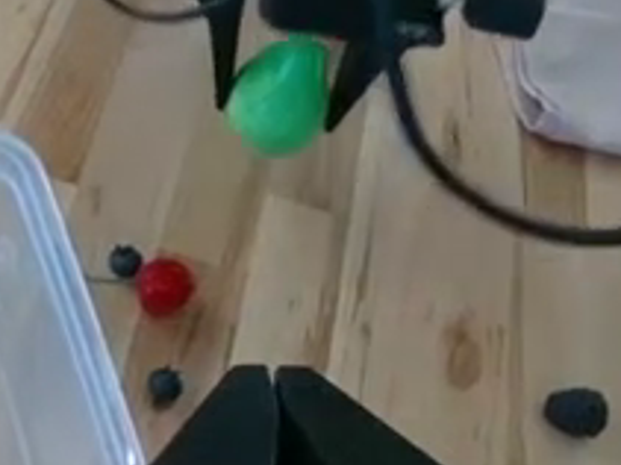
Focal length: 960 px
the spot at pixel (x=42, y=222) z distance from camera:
40.2 centimetres.
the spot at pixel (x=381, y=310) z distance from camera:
47.1 centimetres.
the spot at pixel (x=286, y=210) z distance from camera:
48.2 centimetres.
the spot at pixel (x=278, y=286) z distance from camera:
45.6 centimetres.
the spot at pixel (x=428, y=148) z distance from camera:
50.4 centimetres.
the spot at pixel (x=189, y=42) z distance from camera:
51.9 centimetres.
